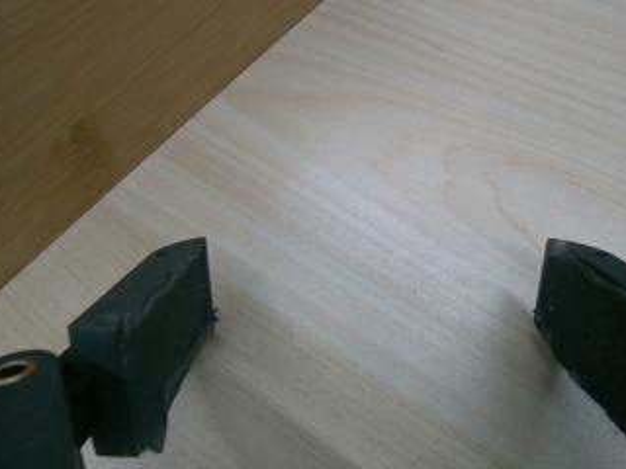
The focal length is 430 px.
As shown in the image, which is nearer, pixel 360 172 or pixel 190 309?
pixel 190 309

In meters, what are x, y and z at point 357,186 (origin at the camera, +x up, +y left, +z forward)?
(0.014, -0.013, 0.121)

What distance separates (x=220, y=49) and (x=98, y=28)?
0.134 feet

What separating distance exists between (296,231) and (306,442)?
0.169 feet

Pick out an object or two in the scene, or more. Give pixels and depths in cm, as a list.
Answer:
- box wall [49,118]: 10.0 cm

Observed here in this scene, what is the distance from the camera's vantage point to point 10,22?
3.31 inches

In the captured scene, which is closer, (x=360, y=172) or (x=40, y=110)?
(x=40, y=110)

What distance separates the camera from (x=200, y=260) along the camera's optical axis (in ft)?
0.274

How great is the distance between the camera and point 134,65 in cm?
11.1

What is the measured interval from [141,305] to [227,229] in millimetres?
54

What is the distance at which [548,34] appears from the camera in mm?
150

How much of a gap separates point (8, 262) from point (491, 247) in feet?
0.401

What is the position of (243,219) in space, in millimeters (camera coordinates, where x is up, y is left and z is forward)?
(4, 19, 118)

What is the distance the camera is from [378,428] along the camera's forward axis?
0.295ft

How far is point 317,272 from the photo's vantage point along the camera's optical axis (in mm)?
109

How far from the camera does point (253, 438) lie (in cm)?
9.1

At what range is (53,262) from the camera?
114mm
